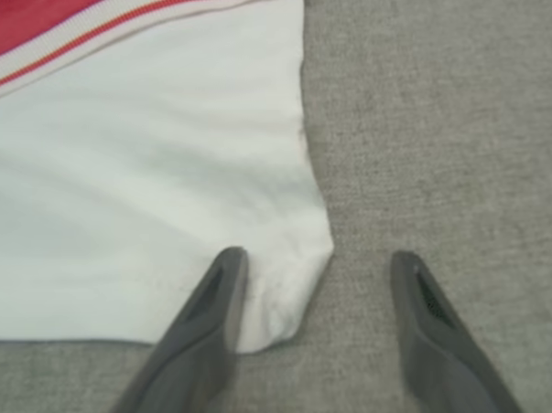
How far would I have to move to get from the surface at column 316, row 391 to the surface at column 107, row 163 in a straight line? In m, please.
0.075 meters
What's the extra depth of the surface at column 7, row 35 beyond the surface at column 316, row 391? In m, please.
0.071 meters
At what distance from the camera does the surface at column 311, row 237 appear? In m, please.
0.097 meters
